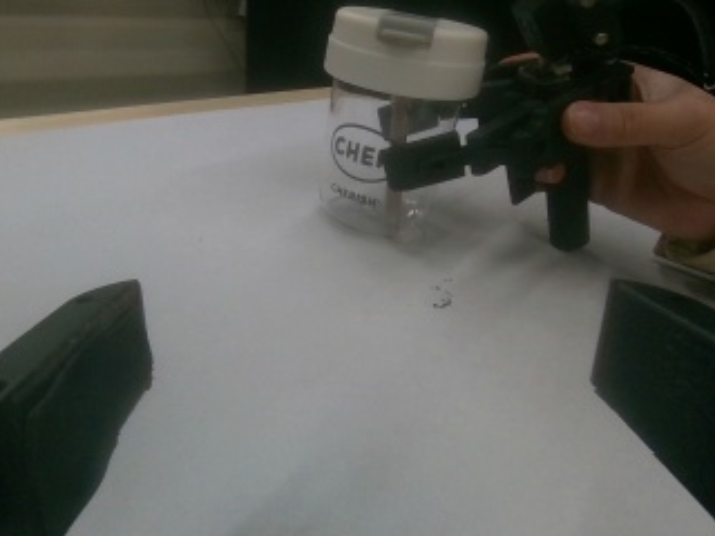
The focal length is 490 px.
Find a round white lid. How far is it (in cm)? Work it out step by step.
Pixel: (403, 54)
Edge pixels: (330, 42), (484, 68)
Apparent size = √((484 - 330)² + (68 - 42)²) = 156 px
Physical size ≈ 7.6 cm
Distance from the camera = focal length · physical size / apparent size = 490 · 7.6 / 156 = 23.9 cm
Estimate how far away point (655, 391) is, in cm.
7.9
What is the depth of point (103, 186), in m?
0.295
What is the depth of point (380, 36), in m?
0.217
